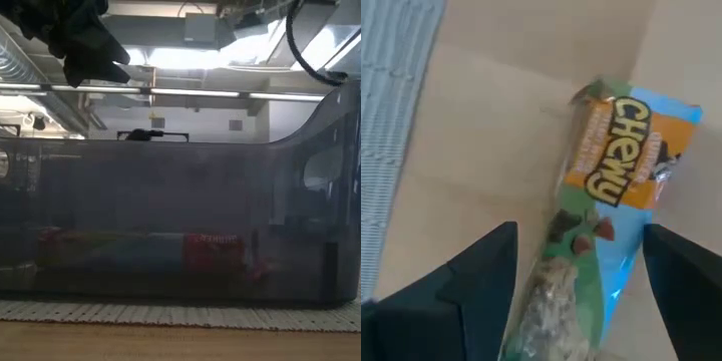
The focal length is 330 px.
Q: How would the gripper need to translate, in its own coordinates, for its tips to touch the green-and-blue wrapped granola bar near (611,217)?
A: right 0.3 inches, then up 0.3 inches, then back 0.1 inches
